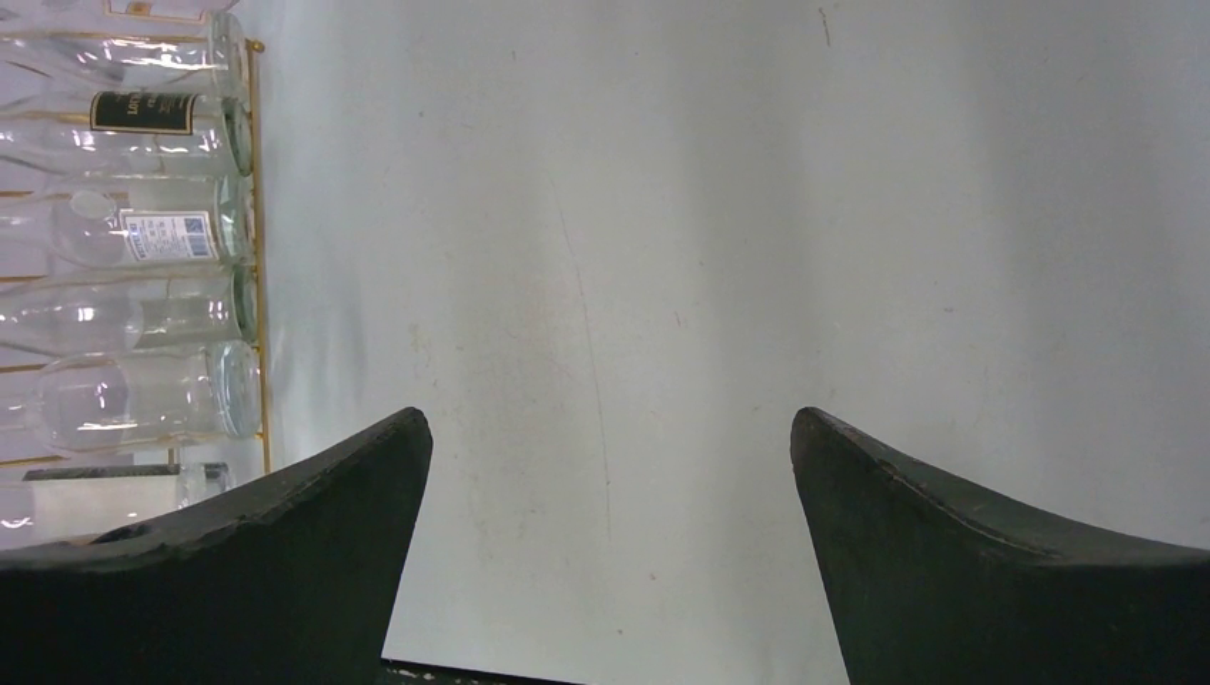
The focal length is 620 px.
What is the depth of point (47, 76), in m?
0.571
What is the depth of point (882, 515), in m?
0.097
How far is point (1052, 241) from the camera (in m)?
0.293
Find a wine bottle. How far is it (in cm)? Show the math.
Position in the image: (131, 220)
Opposite edges: (126, 177), (126, 266)
Size in pixels = 266 - 177 = 89 px
Actual size ≈ 7.9 cm
Distance from the camera = focal length * actual size / size in pixels = 620 * 7.9 / 89 = 55.0 cm
